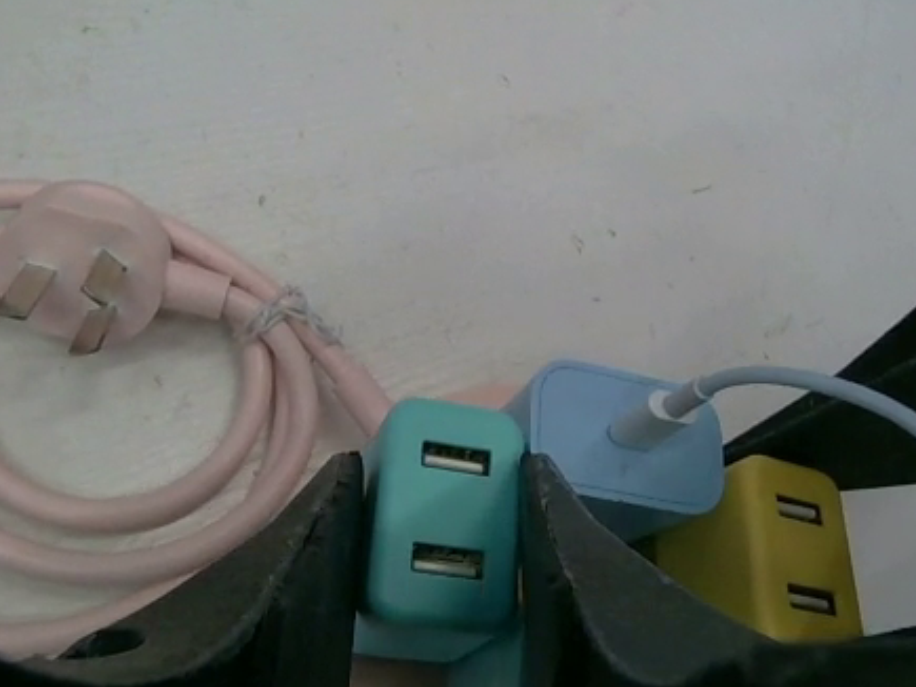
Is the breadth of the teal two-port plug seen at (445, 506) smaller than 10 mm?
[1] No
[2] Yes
[1] No
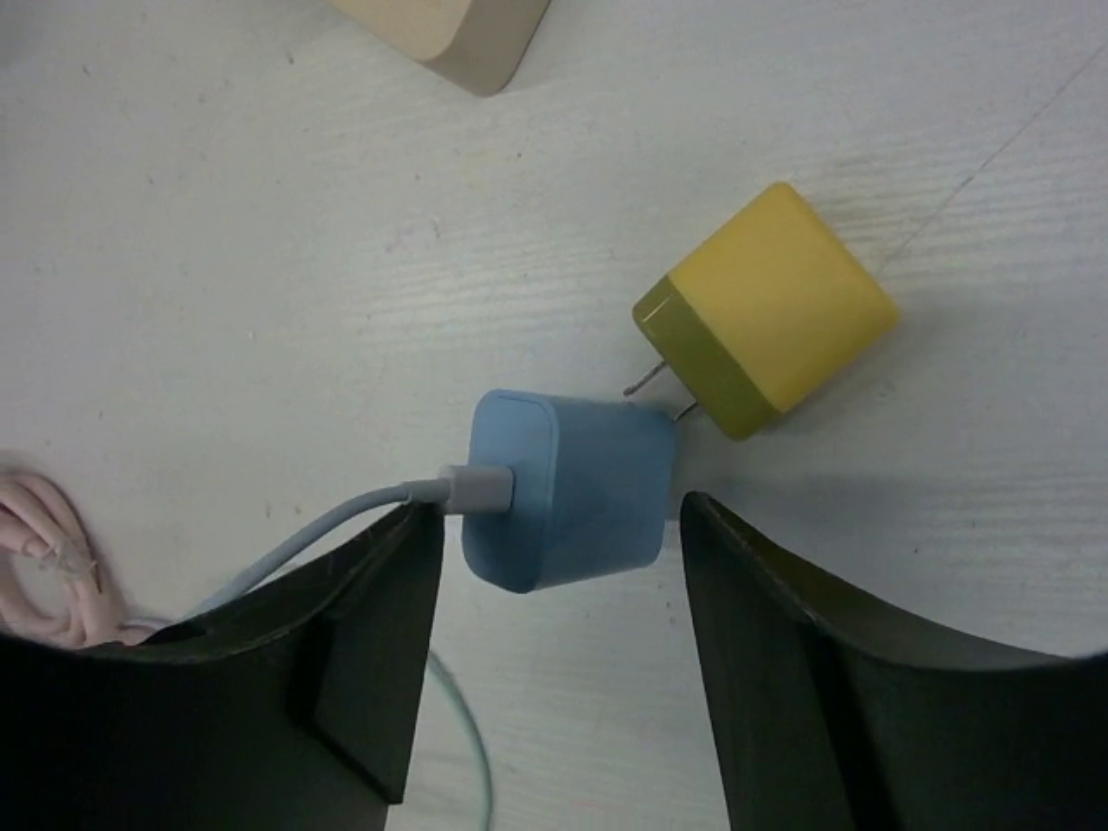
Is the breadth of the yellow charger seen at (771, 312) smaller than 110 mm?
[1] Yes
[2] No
[1] Yes
